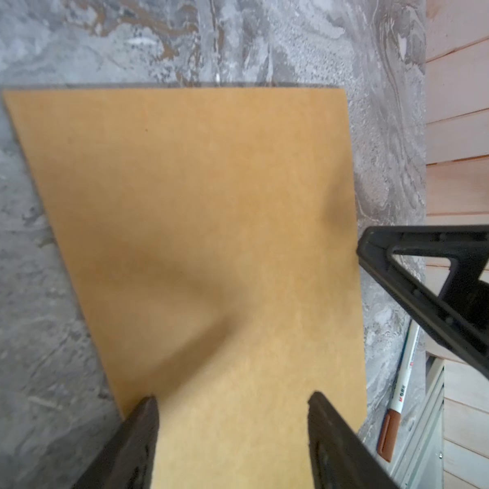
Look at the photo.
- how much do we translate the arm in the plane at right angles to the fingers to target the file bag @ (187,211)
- Left by 1.7 centimetres, then up by 5.5 centimetres
